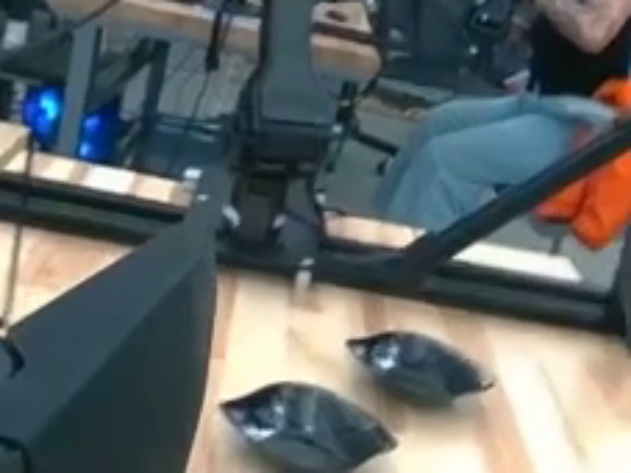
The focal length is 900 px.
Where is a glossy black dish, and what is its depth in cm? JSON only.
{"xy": [301, 424], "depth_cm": 56.1}
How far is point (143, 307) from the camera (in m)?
0.081
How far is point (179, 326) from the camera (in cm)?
9.0
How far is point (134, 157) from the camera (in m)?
2.624
